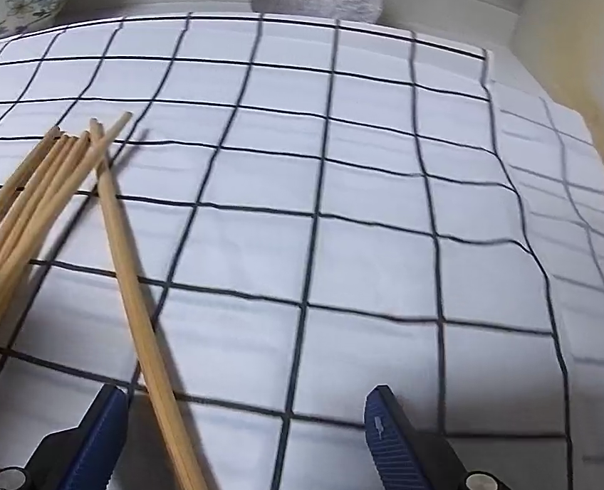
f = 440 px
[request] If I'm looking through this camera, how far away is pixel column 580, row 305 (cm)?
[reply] Depth: 15.8 centimetres.
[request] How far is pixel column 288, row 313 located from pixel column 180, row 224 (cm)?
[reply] My estimate is 5.6 centimetres.
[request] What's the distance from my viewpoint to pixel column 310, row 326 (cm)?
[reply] Looks like 13.9 centimetres.
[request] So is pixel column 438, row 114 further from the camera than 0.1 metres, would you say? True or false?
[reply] True
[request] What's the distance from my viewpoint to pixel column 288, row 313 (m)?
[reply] I'd say 0.141 metres.
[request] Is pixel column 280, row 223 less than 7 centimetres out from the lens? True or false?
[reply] False
